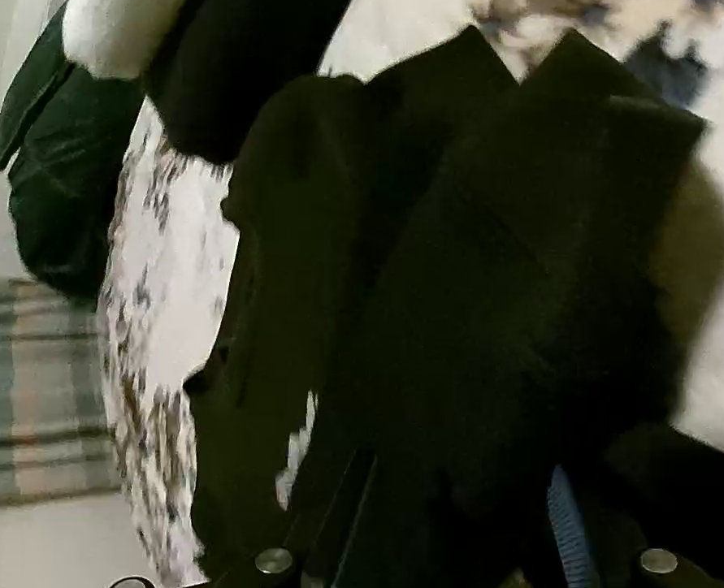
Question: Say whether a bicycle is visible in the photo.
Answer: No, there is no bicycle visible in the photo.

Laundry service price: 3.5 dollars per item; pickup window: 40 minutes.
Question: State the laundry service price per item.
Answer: The laundry service price is 3.5 dollars per item.

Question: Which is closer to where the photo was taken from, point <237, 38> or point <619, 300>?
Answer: Point <619, 300>, I think.

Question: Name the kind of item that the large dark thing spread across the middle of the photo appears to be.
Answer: a dark garment

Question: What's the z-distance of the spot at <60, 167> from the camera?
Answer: It's about 0.978 meters away.

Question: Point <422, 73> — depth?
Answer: It's about 0.215 meters away.

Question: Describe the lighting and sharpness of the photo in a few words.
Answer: dim and somewhat blurry

